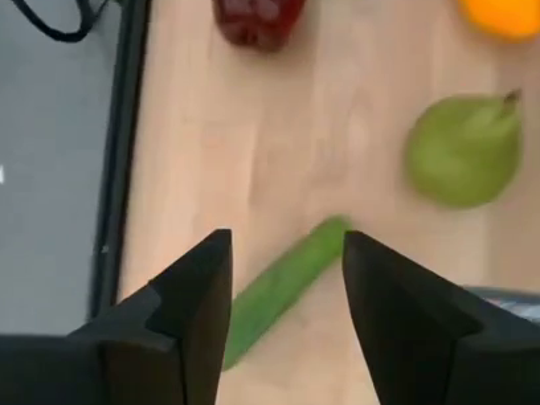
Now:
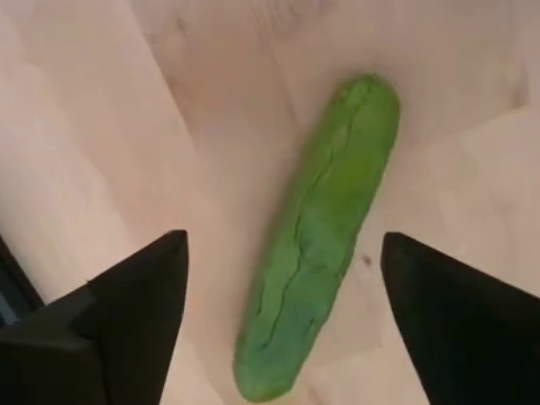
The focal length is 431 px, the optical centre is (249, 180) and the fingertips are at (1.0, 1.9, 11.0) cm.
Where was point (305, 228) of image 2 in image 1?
[279, 273]
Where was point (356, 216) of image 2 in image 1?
[305, 279]
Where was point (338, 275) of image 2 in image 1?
[284, 305]
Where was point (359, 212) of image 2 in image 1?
[304, 280]
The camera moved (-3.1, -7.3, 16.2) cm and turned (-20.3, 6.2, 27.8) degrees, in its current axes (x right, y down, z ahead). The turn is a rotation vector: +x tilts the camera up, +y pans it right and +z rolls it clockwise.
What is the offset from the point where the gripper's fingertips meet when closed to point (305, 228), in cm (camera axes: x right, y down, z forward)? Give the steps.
In image 1: (279, 273)
Lens distortion: small
Without the rotation = (279, 273) rotated by (20.3, -6.2, -27.8) degrees = (236, 111)
Parallax in y = 111 - 228 = -117 px
Pixels from centre = 111 - 180 = -69 px
Depth = (focal length * move down - pixels from centre * move ahead) / parallax = (431 * (-7.3) - (-69) * 16.2) / (-117) = (-3146.3 - (-1117.8)) / (-117) = -2028.5 / (-117) = 17.3 cm
Right of the camera = (x - centre x) * depth / focal length = (305 - 249) * 17.3 / 431 = 2.2 cm
Down from the camera = (y - centre y) * depth / focal length = (228 - 180) * 17.3 / 431 = 1.9 cm
Offset = (right, down, depth) - fingertips = (2.2, 1.9, 17.3) - (1.0, 1.9, 11.0) = (1.2, 0.0, 6.3) cm
Between the fingers? no
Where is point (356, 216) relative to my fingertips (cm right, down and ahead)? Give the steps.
In image 1: (305, 279)
Lens distortion: small
Without the rotation = (305, 279) rotated by (20.3, -6.2, -27.8) degrees = (262, 104)
Parallax in y = 104 - 216 = -112 px
Pixels from centre = 104 - 180 = -76 px
Depth = (focal length * move down - pixels from centre * move ahead) / parallax = (431 * (-7.3) - (-76) * 16.2) / (-112) = (-3146.3 - (-1231.2)) / (-112) = -1915.1 / (-112) = 17.1 cm
Right of the camera = (x - centre x) * depth / focal length = (356 - 249) * 17.1 / 431 = 4.2 cm
Down from the camera = (y - centre y) * depth / focal length = (216 - 180) * 17.1 / 431 = 1.4 cm
Offset = (right, down, depth) - fingertips = (4.2, 1.4, 17.1) - (1.0, 1.9, 11.0) = (3.2, -0.5, 6.1) cm
Between the fingers? no
